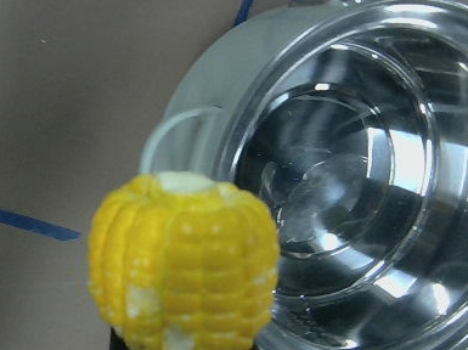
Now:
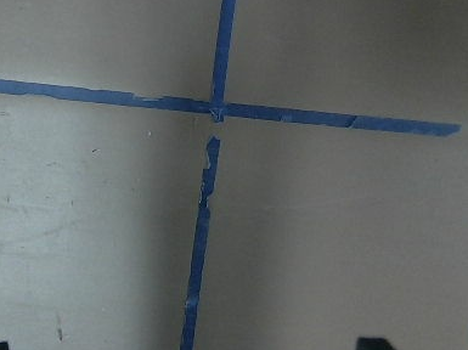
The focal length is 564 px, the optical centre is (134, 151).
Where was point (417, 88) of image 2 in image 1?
[47, 187]
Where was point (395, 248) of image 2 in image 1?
[0, 343]
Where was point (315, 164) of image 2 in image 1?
out of view
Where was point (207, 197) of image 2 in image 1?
out of view
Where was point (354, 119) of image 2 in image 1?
out of view
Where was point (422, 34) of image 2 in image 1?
[60, 137]
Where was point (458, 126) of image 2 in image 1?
[80, 234]
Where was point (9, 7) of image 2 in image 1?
out of view
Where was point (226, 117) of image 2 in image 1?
out of view
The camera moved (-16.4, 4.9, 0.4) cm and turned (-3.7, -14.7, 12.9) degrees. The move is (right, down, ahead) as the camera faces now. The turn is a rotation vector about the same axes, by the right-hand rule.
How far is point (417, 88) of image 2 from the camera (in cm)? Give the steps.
Same point in image 1: (47, 187)
Lens distortion: small
Corrected for the turn = (47, 187) rotated by (3.7, 14.7, -12.9) degrees = (198, 153)
Parallax in x = 198 - 417 = -219 px
Pixels from centre = 198 - 134 = 64 px
Depth = (focal length × move right - pixels from centre × move ahead) / parallax = (564 × (-16.4) - 64 × 0.4) / (-219) = (-9249.6 - 25.6) / (-219) = -9275.2 / (-219) = 42.4 cm
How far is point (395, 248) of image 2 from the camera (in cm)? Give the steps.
Same point in image 1: (0, 343)
Lens distortion: small
Corrected for the turn = (0, 343) rotated by (3.7, 14.7, -12.9) degrees = (187, 308)
Parallax in x = 187 - 395 = -208 px
Pixels from centre = 187 - 134 = 53 px
Depth = (focal length × move right - pixels from centre × move ahead) / parallax = (564 × (-16.4) - 53 × 0.4) / (-208) = (-9249.6 - 21.2) / (-208) = -9270.8 / (-208) = 44.6 cm
